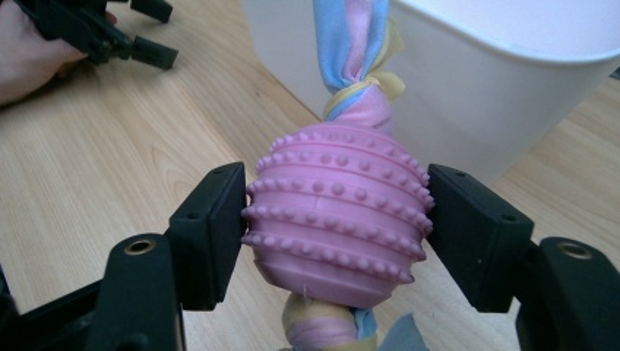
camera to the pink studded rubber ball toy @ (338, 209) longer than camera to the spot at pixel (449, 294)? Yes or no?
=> No.
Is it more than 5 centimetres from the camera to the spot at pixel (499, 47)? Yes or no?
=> Yes.
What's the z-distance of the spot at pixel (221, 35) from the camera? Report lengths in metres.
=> 0.355 metres from the camera.
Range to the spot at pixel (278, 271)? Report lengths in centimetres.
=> I'd say 7.9 centimetres.
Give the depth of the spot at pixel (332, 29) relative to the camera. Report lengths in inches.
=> About 3.7 inches.
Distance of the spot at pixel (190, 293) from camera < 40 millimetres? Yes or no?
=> No.
